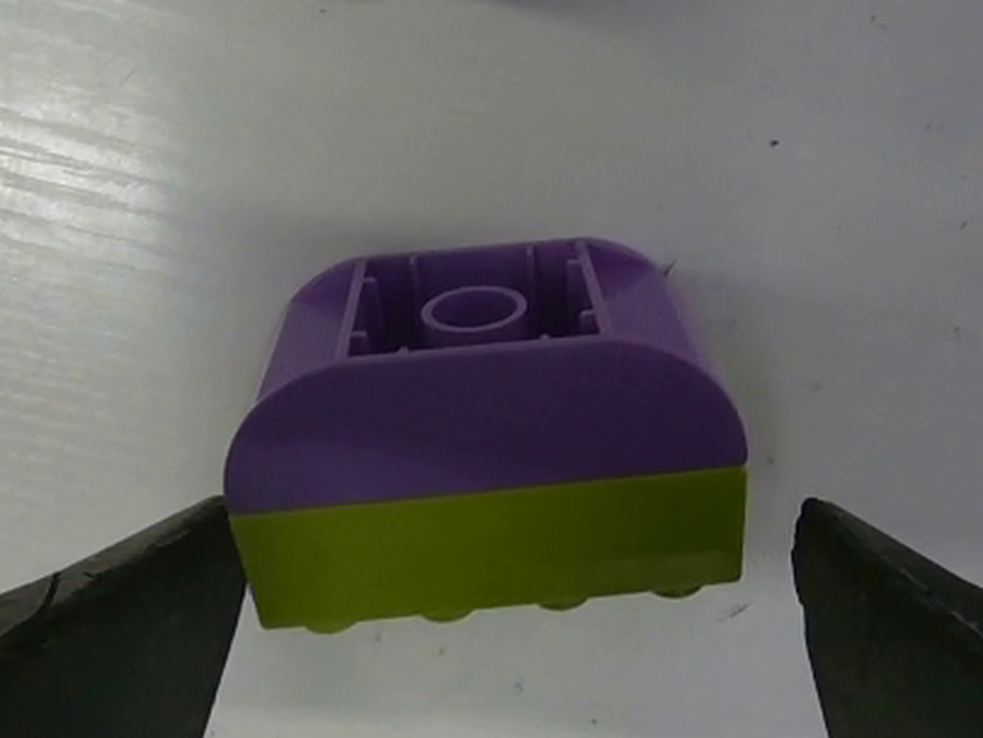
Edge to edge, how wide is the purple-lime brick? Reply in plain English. Best guess: 59 mm.
